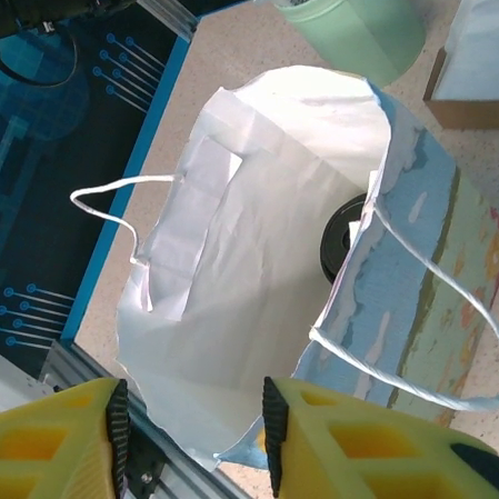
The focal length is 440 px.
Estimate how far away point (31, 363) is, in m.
0.880
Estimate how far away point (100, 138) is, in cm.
89.0
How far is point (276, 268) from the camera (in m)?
0.375
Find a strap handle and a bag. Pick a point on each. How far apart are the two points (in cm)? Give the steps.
Strap handle: at (477, 403), depth ~ 16.3 cm
Bag: at (227, 296), depth ~ 34.7 cm
Offset in the image plane ~ 8.0 cm
Depth offset = 34.7 - 16.3 = 18.4 cm
Straight-line distance = sqrt(offset in the image plane**2 + depth offset**2) = sqrt(8.0**2 + 18.4**2) = 20.1 cm
